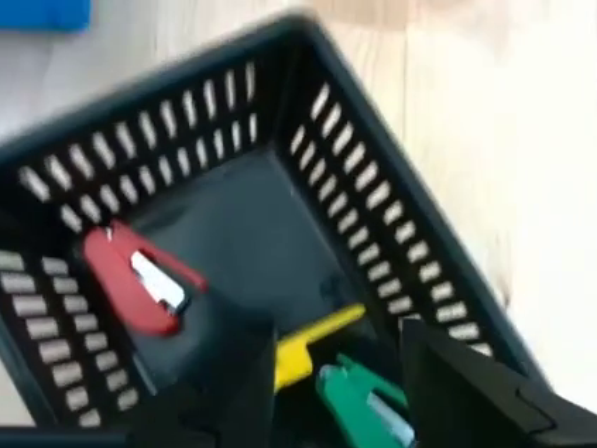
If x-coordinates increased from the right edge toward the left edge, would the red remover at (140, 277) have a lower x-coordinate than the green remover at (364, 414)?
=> No
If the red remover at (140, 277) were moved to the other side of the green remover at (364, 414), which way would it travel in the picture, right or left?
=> Right
